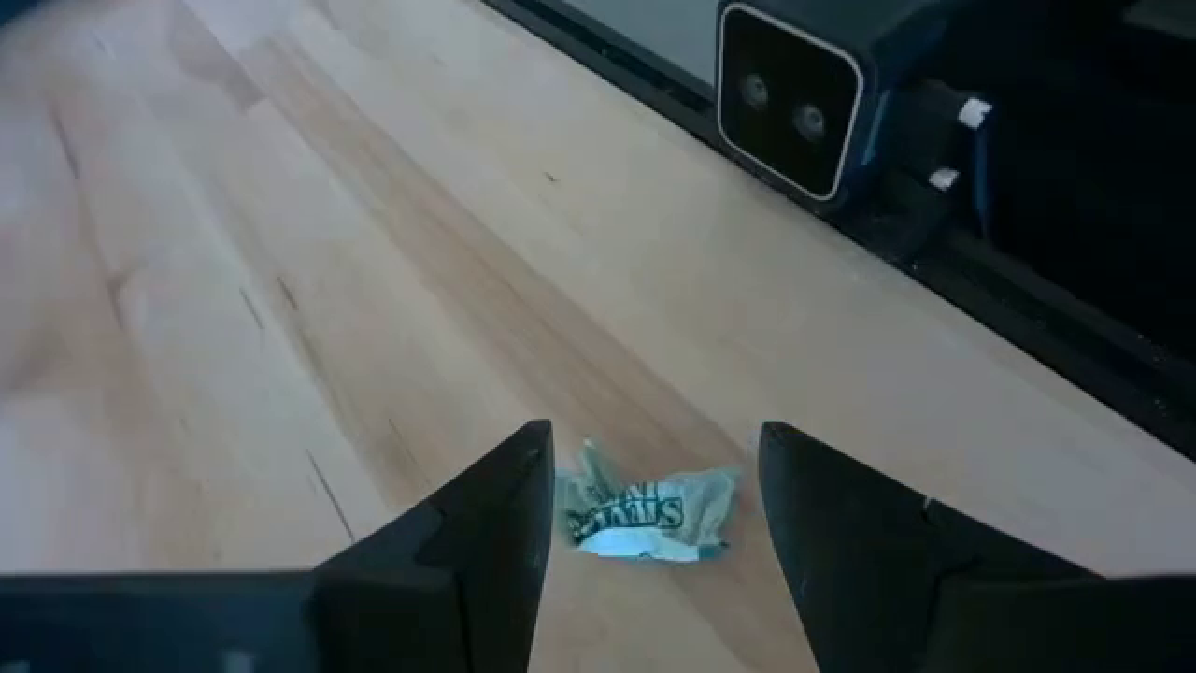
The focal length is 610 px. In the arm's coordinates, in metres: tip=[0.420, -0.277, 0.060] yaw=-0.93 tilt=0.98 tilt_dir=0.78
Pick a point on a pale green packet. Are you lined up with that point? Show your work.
Pale green packet: at (649, 520)
Going straight down, the gripper lands at: (678, 509)
Gap right in the picture ≈ -0.007 m
Gap up in the picture ≈ -0.002 m
Picture right, in the arm's axes = (cos(yaw), sin(yaw)) = (cos(-0.93), sin(-0.93)) = (0.598, -0.802)
Picture up, in the arm's axes = (-sin(yaw), cos(yaw)) = (0.802, 0.598)
Move = gap right * picture right + gap up * picture up = -0.007 * (0.598, -0.802) + (-0.002) * (0.802, 0.598) = (-0.006, 0.004) m
New position = tip + move = (0.420, -0.277) + (-0.006, 0.004) = (0.414, -0.273) m
Distance to move = sqrt((-0.006)^2 + 0.004^2) = 0.007 m
Lined up (within 0.02 m)? 0.007 < 0.02, so yes
